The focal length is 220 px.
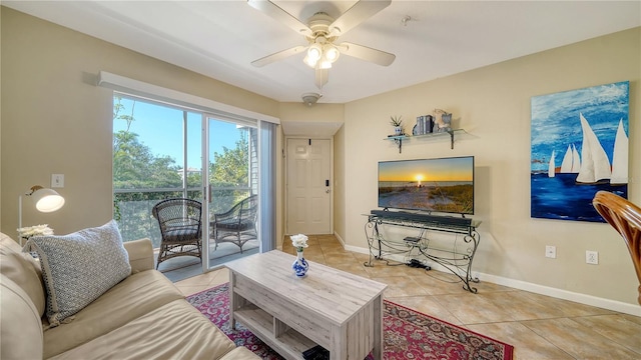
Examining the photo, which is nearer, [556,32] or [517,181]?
[556,32]

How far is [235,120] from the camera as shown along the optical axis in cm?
318

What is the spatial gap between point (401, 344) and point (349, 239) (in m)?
2.14

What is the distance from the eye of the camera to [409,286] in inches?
97.0

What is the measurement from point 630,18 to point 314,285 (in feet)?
10.7

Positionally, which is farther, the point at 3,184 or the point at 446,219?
the point at 446,219

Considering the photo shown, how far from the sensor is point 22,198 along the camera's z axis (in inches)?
68.2

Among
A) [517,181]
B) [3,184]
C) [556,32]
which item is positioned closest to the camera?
[3,184]

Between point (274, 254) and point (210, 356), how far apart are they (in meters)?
1.13

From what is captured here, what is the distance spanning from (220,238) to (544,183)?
3857mm

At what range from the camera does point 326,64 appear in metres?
1.77

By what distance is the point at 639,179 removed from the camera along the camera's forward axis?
1.91 metres

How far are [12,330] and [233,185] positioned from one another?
2.68m

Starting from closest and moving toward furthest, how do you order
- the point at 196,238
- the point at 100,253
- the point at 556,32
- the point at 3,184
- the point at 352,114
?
the point at 100,253 → the point at 3,184 → the point at 556,32 → the point at 196,238 → the point at 352,114

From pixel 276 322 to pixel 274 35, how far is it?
229 cm

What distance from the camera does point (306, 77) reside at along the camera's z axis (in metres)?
2.83

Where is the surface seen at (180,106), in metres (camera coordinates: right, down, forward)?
(-1.63, -0.86, 2.61)

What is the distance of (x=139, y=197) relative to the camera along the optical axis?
3.43 meters

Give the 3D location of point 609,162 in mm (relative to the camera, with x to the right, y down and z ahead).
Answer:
(2562, -155, 1983)

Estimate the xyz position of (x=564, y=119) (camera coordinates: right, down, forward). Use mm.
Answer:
(2355, -585, 2160)

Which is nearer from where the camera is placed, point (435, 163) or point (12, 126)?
point (12, 126)

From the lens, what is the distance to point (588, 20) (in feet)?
5.99

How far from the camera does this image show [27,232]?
1.45m
